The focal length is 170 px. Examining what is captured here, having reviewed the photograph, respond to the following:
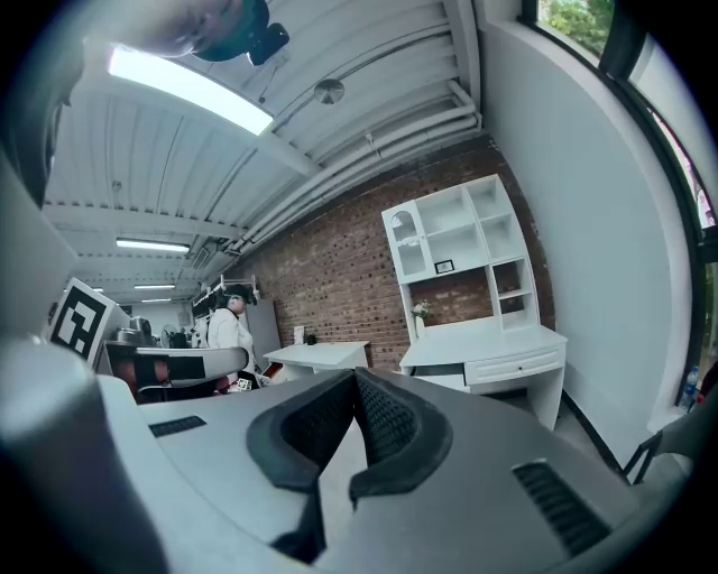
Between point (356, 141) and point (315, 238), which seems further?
point (315, 238)

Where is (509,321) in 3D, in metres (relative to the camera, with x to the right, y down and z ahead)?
(1.198, 0.308, 1.046)

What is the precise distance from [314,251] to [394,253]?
120.8 centimetres

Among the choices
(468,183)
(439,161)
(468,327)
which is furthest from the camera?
(439,161)

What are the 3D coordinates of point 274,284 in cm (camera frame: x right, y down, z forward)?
(-135.1, 3.4, 259.5)

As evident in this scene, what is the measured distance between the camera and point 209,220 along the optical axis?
215.7cm

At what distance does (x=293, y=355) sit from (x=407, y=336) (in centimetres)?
121.3

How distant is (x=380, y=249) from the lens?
1.74 m

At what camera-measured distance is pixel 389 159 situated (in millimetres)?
1507

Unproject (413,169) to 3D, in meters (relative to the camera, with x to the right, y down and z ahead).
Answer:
(0.598, -1.198, 1.562)

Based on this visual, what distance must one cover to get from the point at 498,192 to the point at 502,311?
0.98 metres

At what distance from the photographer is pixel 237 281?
2.53m

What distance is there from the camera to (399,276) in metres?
1.33

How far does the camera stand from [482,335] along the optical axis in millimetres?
1045

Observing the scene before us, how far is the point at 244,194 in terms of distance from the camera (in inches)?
76.61

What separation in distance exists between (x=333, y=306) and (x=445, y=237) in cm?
142.8

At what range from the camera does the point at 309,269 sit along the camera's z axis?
2.22m

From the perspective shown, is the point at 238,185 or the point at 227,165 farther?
the point at 238,185

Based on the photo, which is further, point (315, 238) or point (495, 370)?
point (315, 238)

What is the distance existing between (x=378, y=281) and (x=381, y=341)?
63.4cm

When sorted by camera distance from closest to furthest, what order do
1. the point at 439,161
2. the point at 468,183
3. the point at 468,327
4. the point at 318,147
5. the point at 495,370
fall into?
the point at 495,370 < the point at 468,183 < the point at 468,327 < the point at 439,161 < the point at 318,147

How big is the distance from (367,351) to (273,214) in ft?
6.76

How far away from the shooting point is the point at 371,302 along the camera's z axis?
5.869 feet
